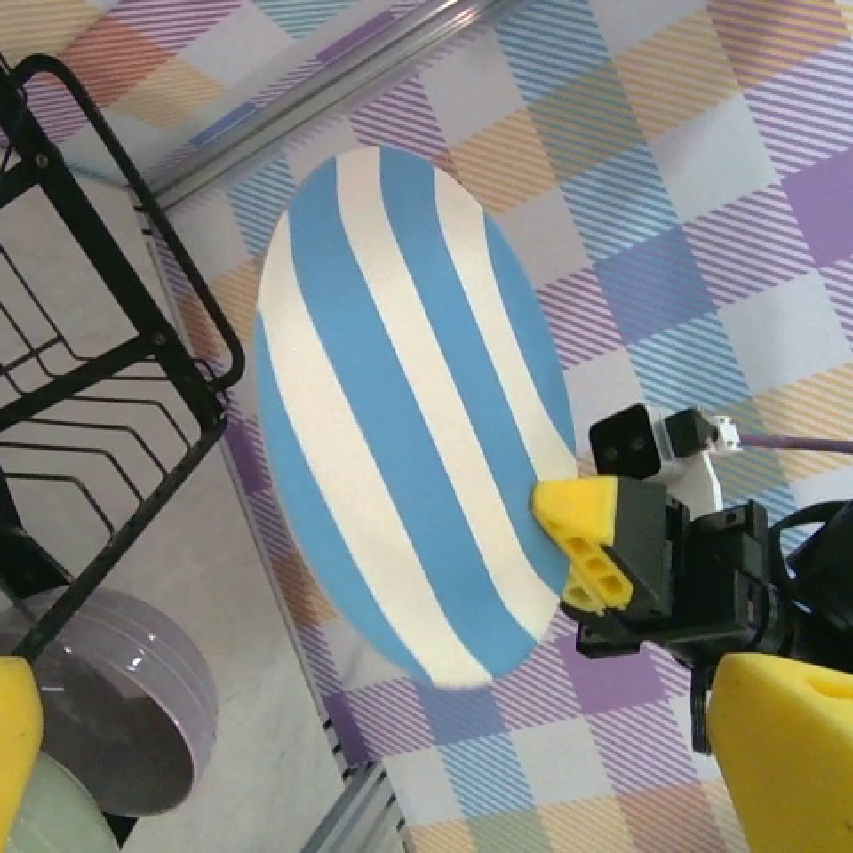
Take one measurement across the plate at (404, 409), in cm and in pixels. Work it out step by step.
Actual span ≈ 19.1 cm
Edges: (363, 148), (471, 688)
Span in the image = √((471 - 363)² + (688 - 148)²) = 551 px
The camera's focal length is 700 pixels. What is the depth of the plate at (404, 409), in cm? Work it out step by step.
Depth = focal length × actual span / span in the image = 700 × 19.1 / 551 = 24.3 cm
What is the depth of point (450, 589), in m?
0.24
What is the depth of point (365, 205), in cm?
24.3
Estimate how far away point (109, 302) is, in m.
0.69
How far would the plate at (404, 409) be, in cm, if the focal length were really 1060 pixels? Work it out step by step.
Depth = focal length × actual span / span in the image = 1060 × 19.1 / 551 = 36.7 cm
